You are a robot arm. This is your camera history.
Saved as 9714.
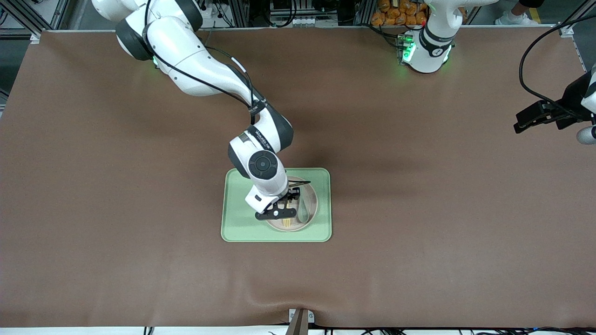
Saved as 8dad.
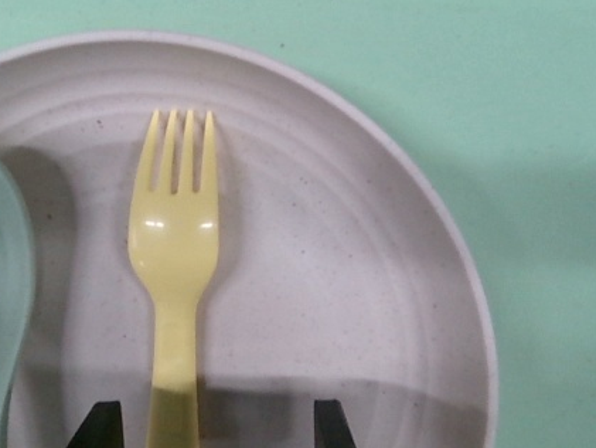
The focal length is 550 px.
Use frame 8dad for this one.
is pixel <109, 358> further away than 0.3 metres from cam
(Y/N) N
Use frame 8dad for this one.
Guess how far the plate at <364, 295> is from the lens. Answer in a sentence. The plate at <364, 295> appears at a camera distance of 0.174 metres.
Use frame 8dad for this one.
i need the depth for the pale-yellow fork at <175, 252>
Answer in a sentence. Relative to the camera, the pale-yellow fork at <175, 252> sits at a depth of 0.155 metres.
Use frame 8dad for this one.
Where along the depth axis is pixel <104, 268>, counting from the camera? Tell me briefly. Measured from the camera, pixel <104, 268> is 0.170 metres away.
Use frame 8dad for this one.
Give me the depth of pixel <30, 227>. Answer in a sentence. As far as I can tell, pixel <30, 227> is 0.154 metres from the camera.
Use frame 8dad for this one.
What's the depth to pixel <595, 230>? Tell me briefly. The range from the camera to pixel <595, 230> is 0.176 metres.
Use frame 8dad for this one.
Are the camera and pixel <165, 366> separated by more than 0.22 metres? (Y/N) N
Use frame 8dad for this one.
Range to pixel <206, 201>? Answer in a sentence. The estimated depth of pixel <206, 201> from the camera is 0.155 metres.
